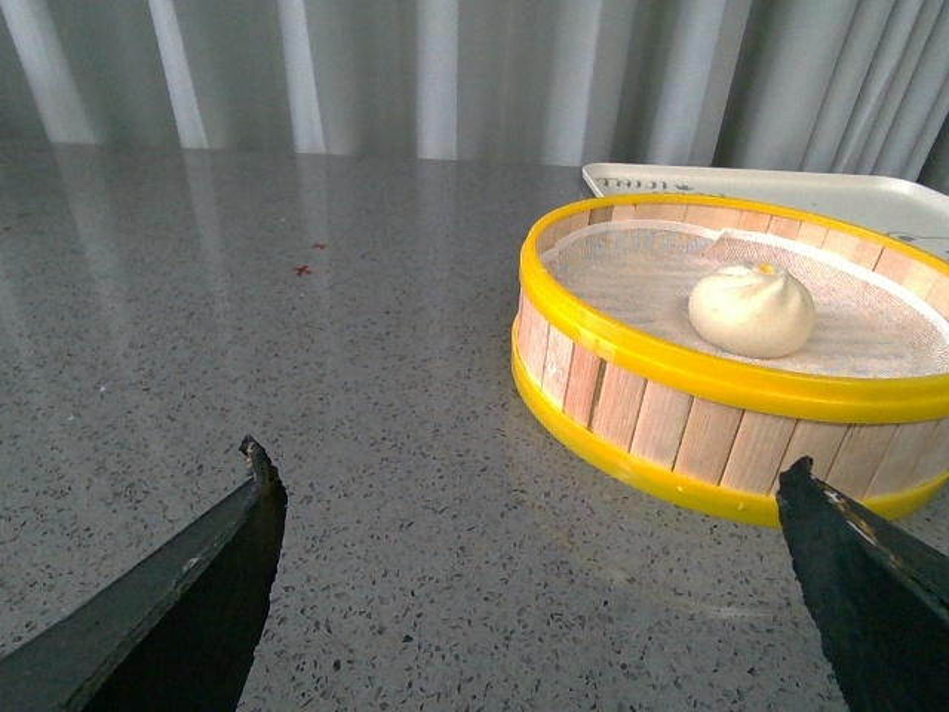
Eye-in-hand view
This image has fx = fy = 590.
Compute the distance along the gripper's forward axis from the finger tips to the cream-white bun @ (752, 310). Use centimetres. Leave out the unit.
17.3
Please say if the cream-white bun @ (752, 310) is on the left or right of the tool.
right
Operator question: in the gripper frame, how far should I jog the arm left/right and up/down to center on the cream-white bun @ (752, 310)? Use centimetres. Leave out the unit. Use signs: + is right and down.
(12.2, 4.6)
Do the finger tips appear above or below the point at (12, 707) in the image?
above
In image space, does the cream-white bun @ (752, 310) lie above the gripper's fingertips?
yes
